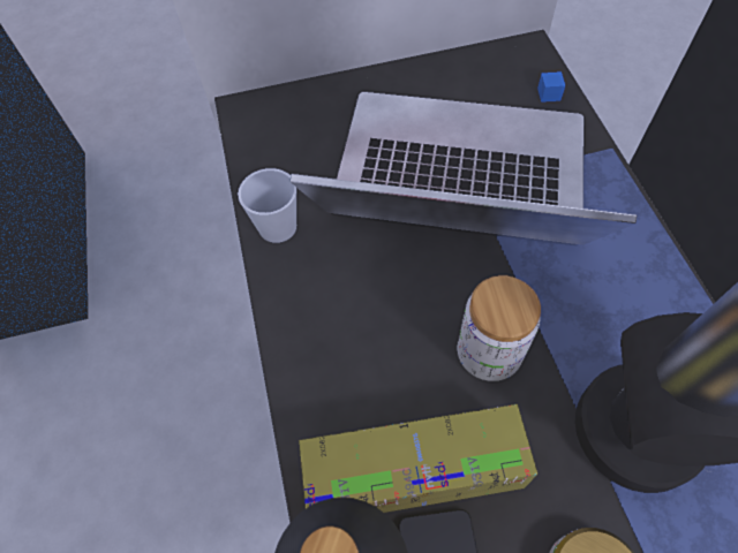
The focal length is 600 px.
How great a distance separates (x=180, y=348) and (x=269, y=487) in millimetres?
471

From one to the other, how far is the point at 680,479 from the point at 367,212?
0.441 meters

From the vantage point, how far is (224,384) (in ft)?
5.318

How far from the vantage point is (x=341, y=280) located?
0.752 m

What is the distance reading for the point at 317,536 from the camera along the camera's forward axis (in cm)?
31.5

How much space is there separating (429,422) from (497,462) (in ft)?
0.242

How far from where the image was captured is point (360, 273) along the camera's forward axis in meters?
0.757

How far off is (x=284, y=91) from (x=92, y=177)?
4.399ft

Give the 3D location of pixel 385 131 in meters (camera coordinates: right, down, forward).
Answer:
(0.024, -0.207, 0.857)

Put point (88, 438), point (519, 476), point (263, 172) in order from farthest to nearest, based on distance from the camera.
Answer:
point (88, 438) → point (263, 172) → point (519, 476)

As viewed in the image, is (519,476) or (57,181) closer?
(519,476)

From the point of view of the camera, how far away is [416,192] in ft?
1.895

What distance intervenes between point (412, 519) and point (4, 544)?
1.305 m

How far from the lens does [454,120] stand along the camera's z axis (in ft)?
2.834

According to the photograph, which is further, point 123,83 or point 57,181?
point 123,83

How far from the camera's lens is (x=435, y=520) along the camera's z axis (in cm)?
59.9

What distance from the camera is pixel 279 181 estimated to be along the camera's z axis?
2.493 ft

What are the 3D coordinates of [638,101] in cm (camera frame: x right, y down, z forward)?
(94.0, -61.0, 209.0)

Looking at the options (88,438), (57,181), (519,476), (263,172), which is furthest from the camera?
(57,181)

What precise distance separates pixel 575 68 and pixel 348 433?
1998mm

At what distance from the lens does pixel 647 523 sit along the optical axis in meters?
0.597

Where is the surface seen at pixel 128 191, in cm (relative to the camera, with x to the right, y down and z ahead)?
(-79.1, -27.9, 197.0)

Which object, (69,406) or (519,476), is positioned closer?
(519,476)
